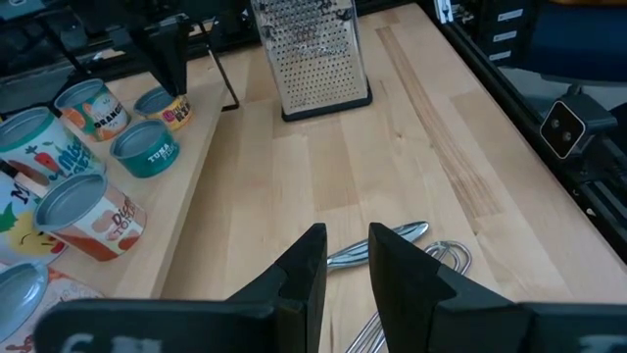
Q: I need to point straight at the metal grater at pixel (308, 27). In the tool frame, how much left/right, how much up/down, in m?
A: left 0.021 / up 0.095
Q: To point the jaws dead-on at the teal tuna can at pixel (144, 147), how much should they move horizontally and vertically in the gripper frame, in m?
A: left 0.203 / down 0.031
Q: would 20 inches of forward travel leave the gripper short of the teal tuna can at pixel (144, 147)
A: No
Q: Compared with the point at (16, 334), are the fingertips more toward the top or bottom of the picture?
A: Top
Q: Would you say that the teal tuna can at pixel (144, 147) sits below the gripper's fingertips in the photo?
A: No
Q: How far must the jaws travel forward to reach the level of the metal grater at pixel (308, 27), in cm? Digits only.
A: 30.0
